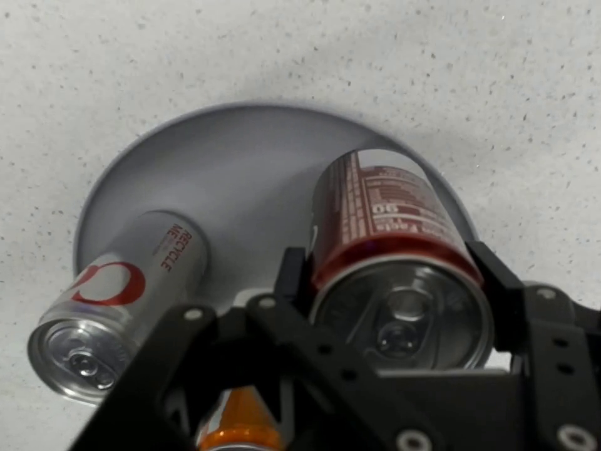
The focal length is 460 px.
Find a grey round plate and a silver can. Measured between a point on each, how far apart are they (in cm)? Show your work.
Grey round plate: at (233, 150), depth ≈ 26.4 cm
Silver can: at (145, 276), depth ≈ 22.9 cm
Gap across the image ≈ 7.9 cm
Depth gap = 26.4 - 22.9 = 3.5 cm
Distance = √(gap across the image² + depth gap²) = √(7.9² + 3.5²) = 8.6 cm
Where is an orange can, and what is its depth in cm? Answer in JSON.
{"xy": [242, 419], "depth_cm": 23.7}
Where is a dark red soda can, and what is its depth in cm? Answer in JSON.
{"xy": [389, 200], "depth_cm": 16.0}
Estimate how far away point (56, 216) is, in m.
0.298
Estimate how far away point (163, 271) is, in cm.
24.0
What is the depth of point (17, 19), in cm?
24.1
